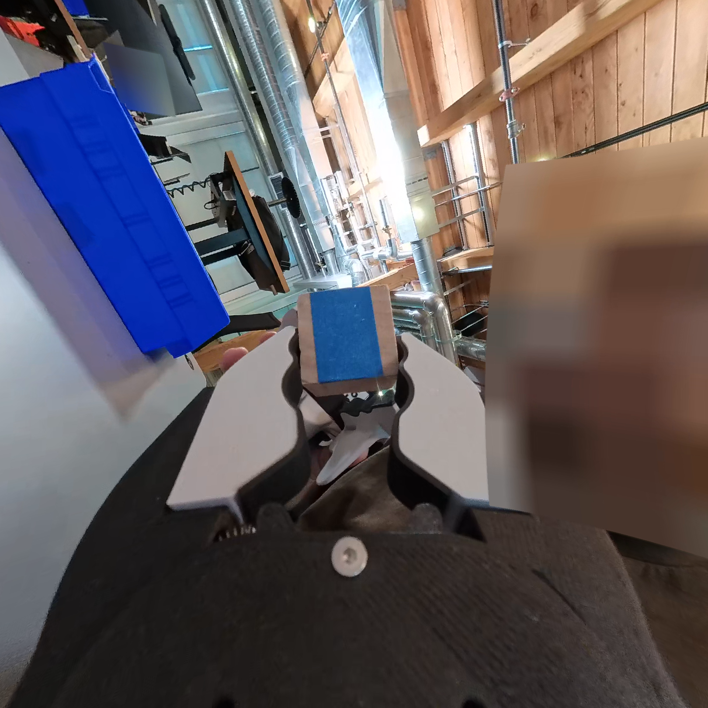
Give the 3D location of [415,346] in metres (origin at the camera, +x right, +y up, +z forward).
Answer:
(0.023, 0.003, 0.113)

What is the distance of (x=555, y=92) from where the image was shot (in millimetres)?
2124

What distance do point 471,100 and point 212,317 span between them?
114.07 inches

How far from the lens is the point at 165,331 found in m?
0.34

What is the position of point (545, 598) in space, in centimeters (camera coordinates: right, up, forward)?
(2.9, -3.7, 4.5)

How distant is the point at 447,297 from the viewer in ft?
11.79

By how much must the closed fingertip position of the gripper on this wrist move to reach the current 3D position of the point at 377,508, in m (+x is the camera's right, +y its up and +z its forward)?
(0.026, -0.174, 0.173)

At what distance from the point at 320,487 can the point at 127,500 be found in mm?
340

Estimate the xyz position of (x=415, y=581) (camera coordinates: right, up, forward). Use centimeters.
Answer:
(1.0, -3.6, 4.7)

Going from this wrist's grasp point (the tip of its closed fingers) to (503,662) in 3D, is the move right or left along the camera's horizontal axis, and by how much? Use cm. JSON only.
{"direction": "right", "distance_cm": 2.1}

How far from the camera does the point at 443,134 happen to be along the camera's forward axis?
2.72 metres

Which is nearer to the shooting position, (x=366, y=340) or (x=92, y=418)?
(x=366, y=340)

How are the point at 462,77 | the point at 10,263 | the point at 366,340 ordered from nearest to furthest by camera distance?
the point at 366,340 < the point at 10,263 < the point at 462,77

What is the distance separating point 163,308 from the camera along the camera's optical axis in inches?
13.30

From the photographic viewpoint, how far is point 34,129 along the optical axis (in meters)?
0.28

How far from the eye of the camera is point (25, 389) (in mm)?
152

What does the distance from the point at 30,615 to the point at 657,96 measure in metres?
2.94

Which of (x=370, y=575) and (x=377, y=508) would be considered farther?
(x=377, y=508)

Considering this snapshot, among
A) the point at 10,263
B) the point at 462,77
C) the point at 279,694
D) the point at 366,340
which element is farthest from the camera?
the point at 462,77

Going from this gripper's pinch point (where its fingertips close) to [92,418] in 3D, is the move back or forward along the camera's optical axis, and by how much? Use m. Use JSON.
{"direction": "forward", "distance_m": 0.050}

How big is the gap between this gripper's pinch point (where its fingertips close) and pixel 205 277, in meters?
0.27

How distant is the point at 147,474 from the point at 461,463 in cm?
7.2

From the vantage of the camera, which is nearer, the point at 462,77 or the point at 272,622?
the point at 272,622

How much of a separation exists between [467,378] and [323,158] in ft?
17.54

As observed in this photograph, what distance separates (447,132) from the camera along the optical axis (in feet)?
8.80

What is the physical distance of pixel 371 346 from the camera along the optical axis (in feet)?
0.39

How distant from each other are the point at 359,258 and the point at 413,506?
15.203ft
